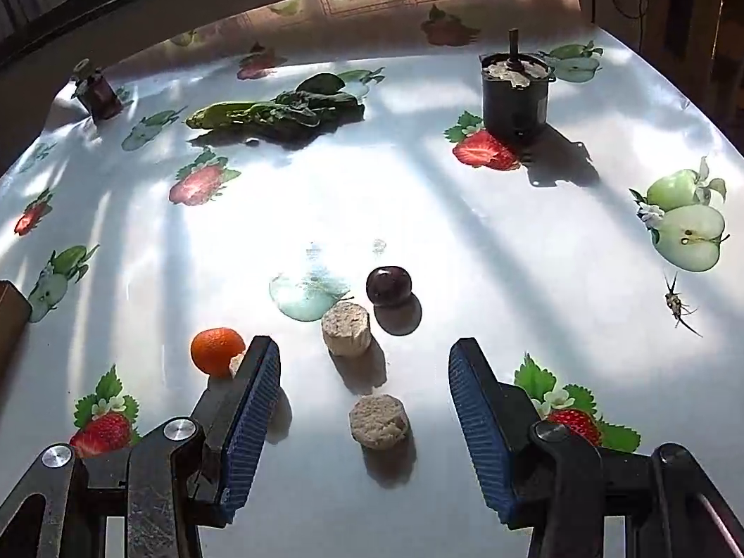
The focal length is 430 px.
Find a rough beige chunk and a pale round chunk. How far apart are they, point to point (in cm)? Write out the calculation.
Rough beige chunk: at (377, 419), depth ≈ 19.1 cm
Pale round chunk: at (346, 331), depth ≈ 22.5 cm
Difference in the image plane ≈ 3.9 cm
Depth difference = 22.5 - 19.1 = 3.4 cm
Total distance = √(difference in the image plane² + depth difference²) = √(3.9² + 3.4²) = 5.2 cm
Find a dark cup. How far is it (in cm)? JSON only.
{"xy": [514, 115], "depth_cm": 32.8}
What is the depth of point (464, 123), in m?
0.377
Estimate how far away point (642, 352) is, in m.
0.197
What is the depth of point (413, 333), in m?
0.239
